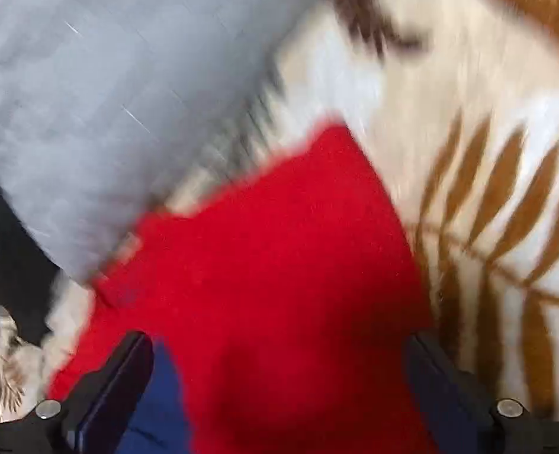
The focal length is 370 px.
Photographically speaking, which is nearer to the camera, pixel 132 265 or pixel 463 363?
pixel 463 363

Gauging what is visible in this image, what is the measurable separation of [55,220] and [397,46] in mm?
325

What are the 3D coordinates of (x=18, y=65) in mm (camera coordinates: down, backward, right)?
(-174, -287, -279)

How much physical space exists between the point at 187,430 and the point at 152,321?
94 millimetres

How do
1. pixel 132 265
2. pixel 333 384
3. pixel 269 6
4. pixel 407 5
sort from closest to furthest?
pixel 333 384, pixel 407 5, pixel 269 6, pixel 132 265

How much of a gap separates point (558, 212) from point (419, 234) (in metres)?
0.06

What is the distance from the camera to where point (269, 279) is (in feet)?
0.62

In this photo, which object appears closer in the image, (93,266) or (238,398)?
(238,398)

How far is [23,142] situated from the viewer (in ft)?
1.00

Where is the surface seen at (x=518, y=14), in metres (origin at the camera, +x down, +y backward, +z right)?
(-0.112, -0.136, 0.126)

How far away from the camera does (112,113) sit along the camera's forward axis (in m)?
0.27

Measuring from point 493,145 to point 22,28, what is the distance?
43.5cm

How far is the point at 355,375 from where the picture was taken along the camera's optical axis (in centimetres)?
13.8

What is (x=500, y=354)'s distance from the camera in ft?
0.36

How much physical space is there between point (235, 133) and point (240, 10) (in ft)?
0.32

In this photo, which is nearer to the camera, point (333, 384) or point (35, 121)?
point (333, 384)

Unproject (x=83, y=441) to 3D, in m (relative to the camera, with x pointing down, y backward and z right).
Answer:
(0.046, -0.059, -0.042)

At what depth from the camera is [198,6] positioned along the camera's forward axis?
0.24 metres

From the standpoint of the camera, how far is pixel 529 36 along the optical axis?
0.13 metres

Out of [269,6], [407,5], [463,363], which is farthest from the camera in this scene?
[269,6]

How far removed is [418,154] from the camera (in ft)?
0.55

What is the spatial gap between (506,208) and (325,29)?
18.7 cm

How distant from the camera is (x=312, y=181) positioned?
196 millimetres
